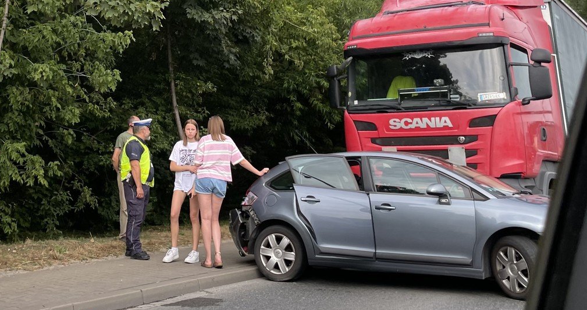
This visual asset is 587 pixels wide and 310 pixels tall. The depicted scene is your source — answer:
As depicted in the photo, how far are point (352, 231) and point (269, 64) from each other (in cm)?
872

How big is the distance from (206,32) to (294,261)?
23.9ft

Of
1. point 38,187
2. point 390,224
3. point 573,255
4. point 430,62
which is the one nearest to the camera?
point 573,255

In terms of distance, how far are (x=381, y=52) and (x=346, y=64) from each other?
640mm

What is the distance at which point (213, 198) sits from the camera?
31.3ft

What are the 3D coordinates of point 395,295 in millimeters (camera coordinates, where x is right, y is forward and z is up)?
(1132, 7937, -1555)

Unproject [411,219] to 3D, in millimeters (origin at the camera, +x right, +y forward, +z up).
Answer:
(1313, 7930, -715)

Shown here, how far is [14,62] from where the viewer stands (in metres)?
11.0

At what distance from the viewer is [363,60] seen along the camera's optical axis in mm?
11298

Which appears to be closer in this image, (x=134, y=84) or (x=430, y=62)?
(x=430, y=62)

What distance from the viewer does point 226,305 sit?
7.52 m

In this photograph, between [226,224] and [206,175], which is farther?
[226,224]

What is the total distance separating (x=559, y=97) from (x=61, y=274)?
8.15 metres

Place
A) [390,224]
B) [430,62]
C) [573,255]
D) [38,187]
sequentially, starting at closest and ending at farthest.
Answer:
[573,255], [390,224], [430,62], [38,187]

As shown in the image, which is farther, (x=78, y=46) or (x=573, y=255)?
(x=78, y=46)

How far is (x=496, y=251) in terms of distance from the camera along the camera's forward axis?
7546 millimetres

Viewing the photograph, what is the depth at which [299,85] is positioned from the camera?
1871 cm

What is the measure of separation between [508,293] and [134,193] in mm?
5340

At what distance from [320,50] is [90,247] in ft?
29.9

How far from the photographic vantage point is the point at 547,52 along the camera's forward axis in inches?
400

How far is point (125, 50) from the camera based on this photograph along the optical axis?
1673 cm

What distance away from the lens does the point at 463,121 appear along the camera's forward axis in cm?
1032

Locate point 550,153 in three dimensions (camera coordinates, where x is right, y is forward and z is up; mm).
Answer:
(4057, 11226, 23)
